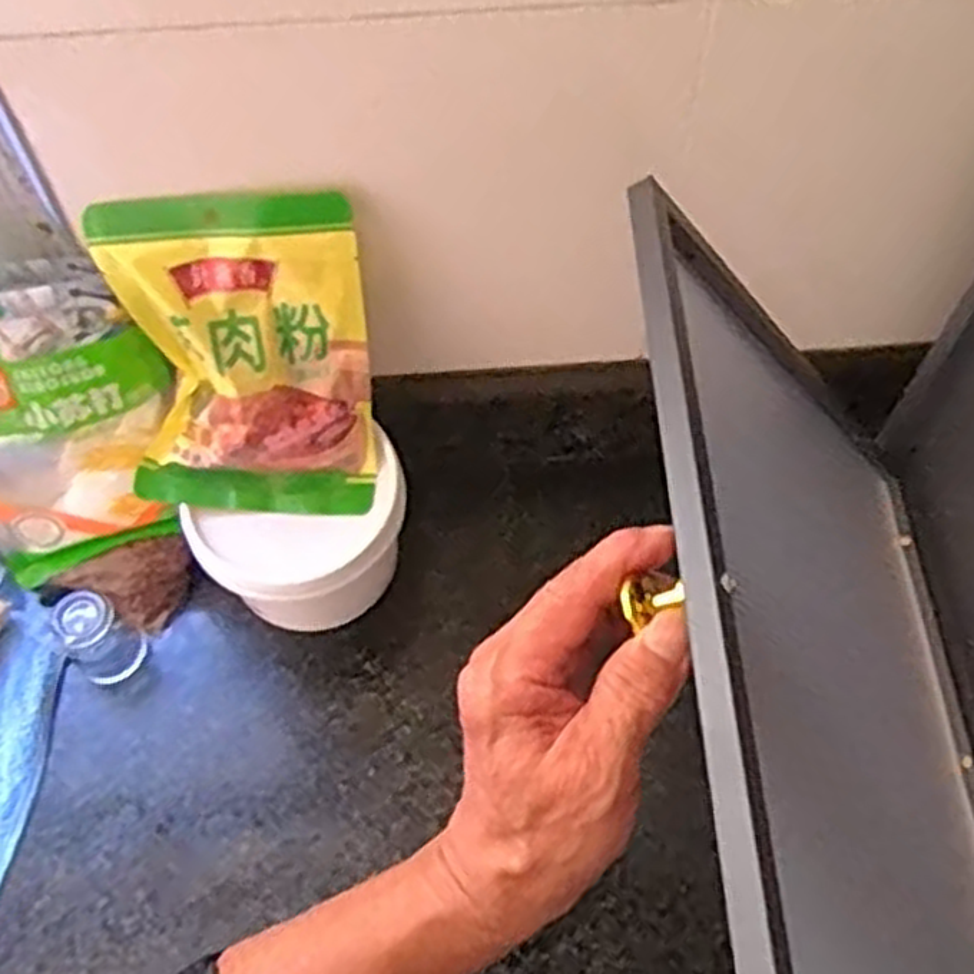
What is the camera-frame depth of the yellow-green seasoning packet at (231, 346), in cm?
55.4
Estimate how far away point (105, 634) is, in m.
0.597
